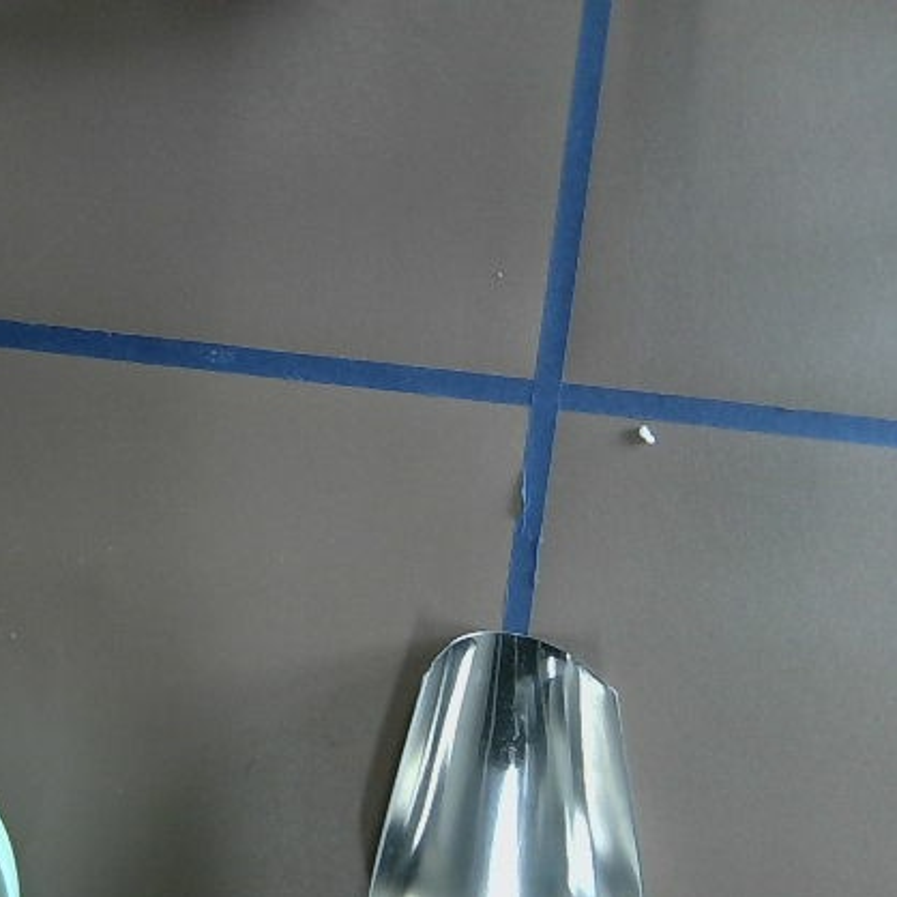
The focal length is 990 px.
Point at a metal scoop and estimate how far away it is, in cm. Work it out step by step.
Position in the image: (505, 861)
Opposite edges: (383, 830), (634, 830)
Size in pixels = 634 − 383 = 251 px
True size ≈ 9.1 cm
Distance = focal length × true size ÷ size in pixels = 990 × 9.1 ÷ 251 = 35.9 cm
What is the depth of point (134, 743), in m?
0.371
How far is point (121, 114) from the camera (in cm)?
35.7
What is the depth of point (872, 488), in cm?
36.8
